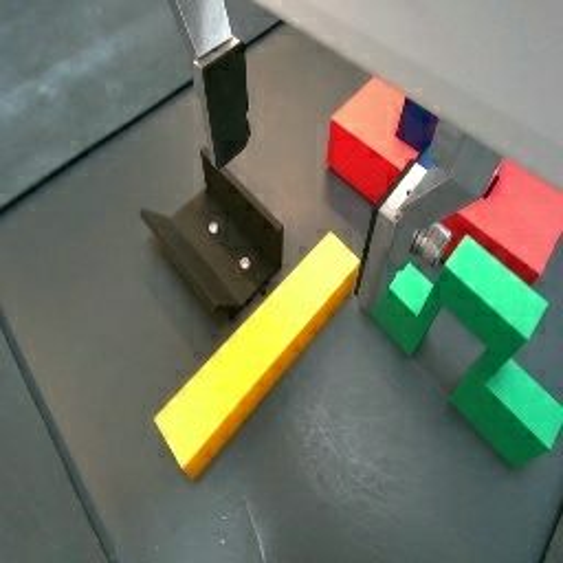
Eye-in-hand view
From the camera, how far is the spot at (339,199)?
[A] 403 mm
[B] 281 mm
[A]
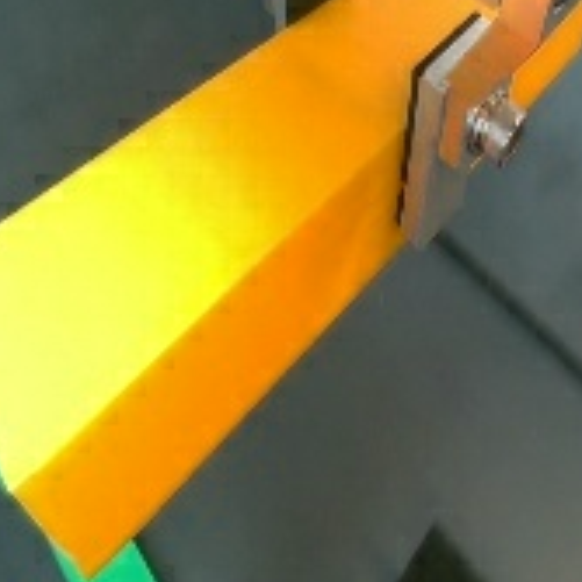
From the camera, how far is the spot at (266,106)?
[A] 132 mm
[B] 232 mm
[A]
